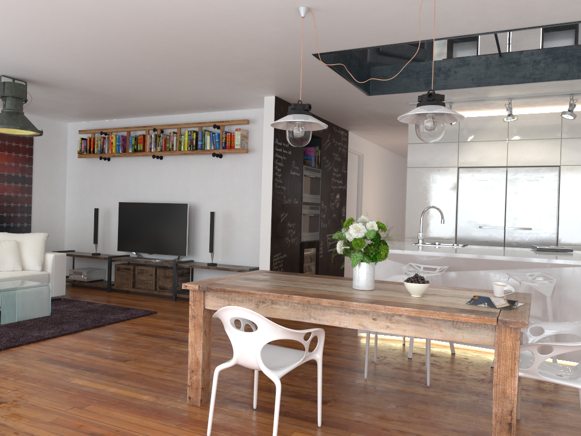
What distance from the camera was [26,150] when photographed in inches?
288

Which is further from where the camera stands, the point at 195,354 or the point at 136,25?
the point at 136,25

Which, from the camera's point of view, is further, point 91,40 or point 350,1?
point 91,40

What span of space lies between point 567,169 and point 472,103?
1.36 metres

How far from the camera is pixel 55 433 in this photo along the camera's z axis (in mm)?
2610

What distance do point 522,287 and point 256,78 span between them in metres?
3.07

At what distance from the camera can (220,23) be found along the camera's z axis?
3562 mm

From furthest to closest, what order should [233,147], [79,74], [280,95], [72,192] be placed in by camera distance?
[72,192]
[233,147]
[280,95]
[79,74]

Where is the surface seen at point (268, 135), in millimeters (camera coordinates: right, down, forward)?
(-249, -935, 5739)

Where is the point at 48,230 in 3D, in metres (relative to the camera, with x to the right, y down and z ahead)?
(-3.70, 0.20, 7.69)

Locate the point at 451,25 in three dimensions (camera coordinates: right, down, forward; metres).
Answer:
(1.11, -1.33, 3.46)

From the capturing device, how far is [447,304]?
2.60m

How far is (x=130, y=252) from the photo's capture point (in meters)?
7.36

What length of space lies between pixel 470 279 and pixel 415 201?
85.7 inches

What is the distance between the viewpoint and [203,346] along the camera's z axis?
9.97 ft

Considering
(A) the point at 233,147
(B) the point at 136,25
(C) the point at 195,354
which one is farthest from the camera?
(A) the point at 233,147

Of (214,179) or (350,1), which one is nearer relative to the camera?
(350,1)

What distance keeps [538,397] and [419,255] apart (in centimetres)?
156

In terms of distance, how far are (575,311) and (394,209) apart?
6.64 meters

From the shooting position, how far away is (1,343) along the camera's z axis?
4.21 metres

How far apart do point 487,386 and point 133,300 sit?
14.8 feet

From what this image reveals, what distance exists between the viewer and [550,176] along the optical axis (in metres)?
5.83

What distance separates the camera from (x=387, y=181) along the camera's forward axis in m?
10.1
